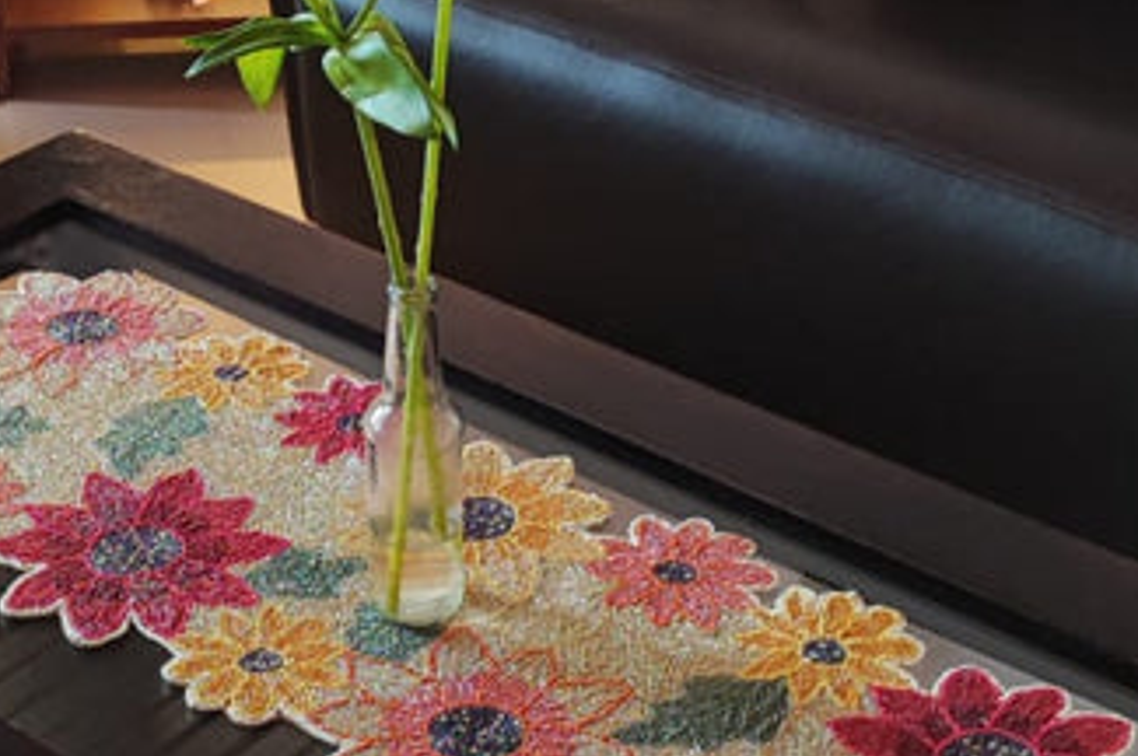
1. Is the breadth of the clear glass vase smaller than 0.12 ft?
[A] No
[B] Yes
A
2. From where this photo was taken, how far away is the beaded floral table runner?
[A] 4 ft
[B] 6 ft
B
